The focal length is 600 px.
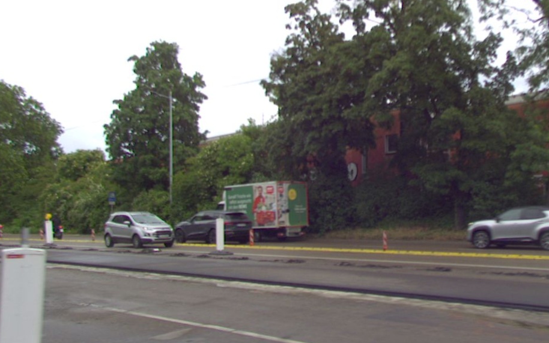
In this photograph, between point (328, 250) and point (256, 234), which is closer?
point (328, 250)

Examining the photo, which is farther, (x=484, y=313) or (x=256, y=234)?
(x=256, y=234)

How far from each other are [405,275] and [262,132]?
2703 centimetres

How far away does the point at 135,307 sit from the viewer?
10.8 m

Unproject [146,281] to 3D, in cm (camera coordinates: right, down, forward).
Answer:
(-329, 282, 1611)

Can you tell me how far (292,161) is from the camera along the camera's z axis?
3237 centimetres

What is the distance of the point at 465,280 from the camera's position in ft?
38.5

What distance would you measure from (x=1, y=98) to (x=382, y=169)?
187 feet

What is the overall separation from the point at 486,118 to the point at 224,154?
17.9 meters

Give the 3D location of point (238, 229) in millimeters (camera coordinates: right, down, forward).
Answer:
(-1581, 2576, 27680)

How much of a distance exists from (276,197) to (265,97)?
10536mm

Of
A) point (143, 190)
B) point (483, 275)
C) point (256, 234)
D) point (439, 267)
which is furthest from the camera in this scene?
point (143, 190)

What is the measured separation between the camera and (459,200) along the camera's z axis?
26.4m

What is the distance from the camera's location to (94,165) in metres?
64.2

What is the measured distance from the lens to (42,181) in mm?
69705

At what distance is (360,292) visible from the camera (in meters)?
11.5

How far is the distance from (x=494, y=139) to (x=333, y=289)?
50.2 feet

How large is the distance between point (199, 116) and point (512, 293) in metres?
42.4

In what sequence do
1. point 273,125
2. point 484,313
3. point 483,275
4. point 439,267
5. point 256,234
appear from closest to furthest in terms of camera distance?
point 484,313 → point 483,275 → point 439,267 → point 256,234 → point 273,125

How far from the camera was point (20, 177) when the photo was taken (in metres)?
72.1

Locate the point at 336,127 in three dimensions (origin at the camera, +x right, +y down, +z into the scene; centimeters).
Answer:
(295, -199, 2834)

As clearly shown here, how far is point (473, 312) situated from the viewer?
8.85 metres

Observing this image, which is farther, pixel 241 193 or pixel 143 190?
pixel 143 190
